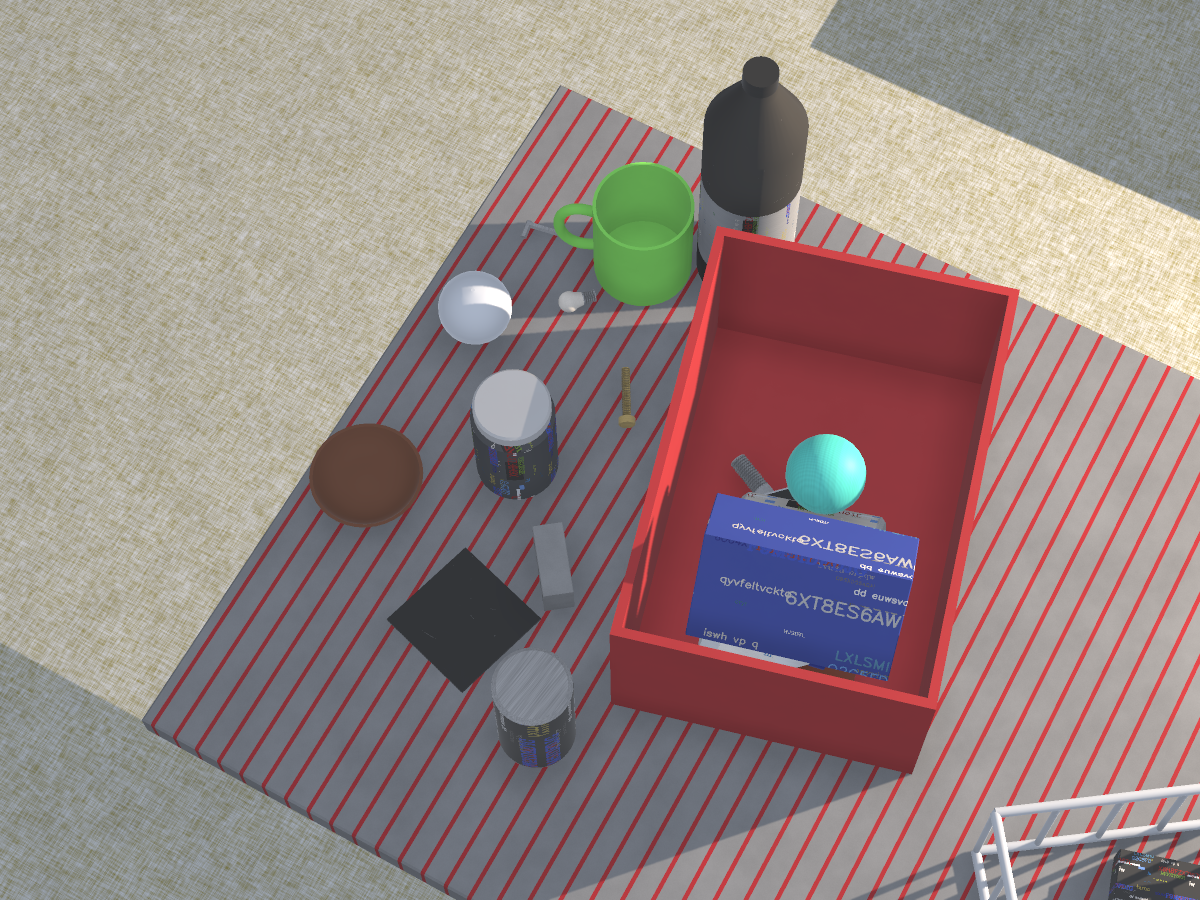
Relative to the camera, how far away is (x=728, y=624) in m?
1.894

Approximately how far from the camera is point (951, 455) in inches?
82.70

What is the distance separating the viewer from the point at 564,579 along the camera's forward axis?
2019 mm

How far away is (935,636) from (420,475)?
18.65 inches

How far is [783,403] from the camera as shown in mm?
2124

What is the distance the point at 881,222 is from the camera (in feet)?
9.674

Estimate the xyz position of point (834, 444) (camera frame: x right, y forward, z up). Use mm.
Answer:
(193, 1940, 5)

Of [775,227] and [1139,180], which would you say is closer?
[775,227]

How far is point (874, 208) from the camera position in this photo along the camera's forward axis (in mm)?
2957

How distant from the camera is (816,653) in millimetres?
1891

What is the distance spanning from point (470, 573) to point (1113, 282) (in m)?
1.174

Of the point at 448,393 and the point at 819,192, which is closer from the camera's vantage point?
the point at 448,393

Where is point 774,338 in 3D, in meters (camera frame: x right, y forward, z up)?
(0.159, 2.149, 0.101)

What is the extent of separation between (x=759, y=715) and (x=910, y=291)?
38.4 centimetres

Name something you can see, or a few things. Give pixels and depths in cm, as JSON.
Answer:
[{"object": "block", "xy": [553, 566], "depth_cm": 202.4}, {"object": "bolt", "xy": [626, 401], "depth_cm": 211.8}]

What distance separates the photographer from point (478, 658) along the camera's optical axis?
2.025m

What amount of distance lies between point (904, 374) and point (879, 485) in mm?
113

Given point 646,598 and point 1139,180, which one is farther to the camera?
point 1139,180
